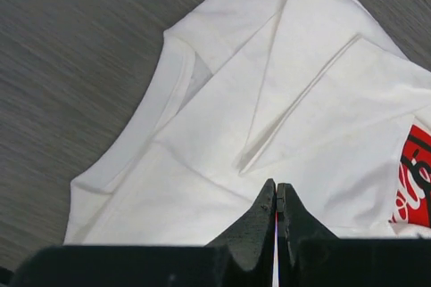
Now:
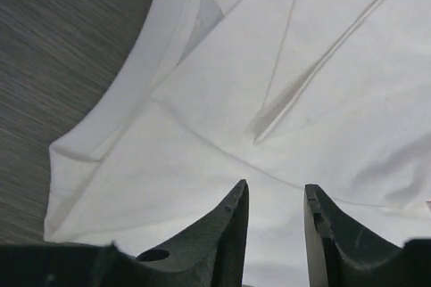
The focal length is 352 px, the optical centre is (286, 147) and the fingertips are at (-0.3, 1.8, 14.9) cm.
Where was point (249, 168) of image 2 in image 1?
[235, 197]
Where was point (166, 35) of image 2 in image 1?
[167, 91]
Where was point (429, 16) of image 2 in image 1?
[374, 70]
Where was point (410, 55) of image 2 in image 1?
[362, 100]
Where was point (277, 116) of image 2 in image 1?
[257, 152]
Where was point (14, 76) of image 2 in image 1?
[46, 126]
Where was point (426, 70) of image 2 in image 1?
[377, 112]
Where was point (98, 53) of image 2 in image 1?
[113, 107]
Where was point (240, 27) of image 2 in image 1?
[226, 83]
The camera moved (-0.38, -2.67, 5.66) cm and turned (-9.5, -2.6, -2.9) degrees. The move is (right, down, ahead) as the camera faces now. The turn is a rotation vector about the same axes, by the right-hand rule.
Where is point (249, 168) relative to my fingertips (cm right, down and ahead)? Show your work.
Match in image 1: (235, 197)
Lens distortion: small
Corrected for the turn = (235, 197) rotated by (9.5, 2.6, 2.9) degrees = (251, 136)
Shift in y = 136 - 168 = -32 px
Pixels from centre = 136 - 147 = -11 px
Depth = (focal length * move down - pixels from centre * move ahead) / shift = (352 * (-2.67) - (-11) * 5.66) / (-32) = (-939.84 - (-62.26)) / (-32) = -877.58 / (-32) = 27.4 cm
Right of the camera = (x - centre x) * depth / focal length = (249 - 286) * 27.4 / 352 = -2.9 cm
Down from the camera = (y - centre y) * depth / focal length = (168 - 147) * 27.4 / 352 = 1.6 cm
Offset = (right, down, depth) - fingertips = (-2.9, 1.6, 27.4) - (-0.3, 1.8, 14.9) = (-2.6, -0.2, 12.5) cm
Would closing now pinch that exact spot? no
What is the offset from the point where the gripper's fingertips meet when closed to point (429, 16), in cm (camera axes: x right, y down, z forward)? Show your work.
Match in image 1: (374, 70)
Lens distortion: small
Corrected for the turn = (374, 70) rotated by (9.5, 2.6, 2.9) degrees = (402, 10)
Shift in x = 402 - 429 = -27 px
Pixels from centre = 402 - 286 = 116 px
Depth = (focal length * move right - pixels from centre * move ahead) / shift = (352 * (-0.38) - 116 * 5.66) / (-27) = (-133.76 - 656.56) / (-27) = -790.32 / (-27) = 29.3 cm
Right of the camera: about 12.1 cm
Down from the camera: about -11.0 cm
Offset = (right, down, depth) - fingertips = (12.1, -11.0, 29.3) - (-0.3, 1.8, 14.9) = (12.4, -12.8, 14.4) cm
Would closing now pinch that exact spot? no
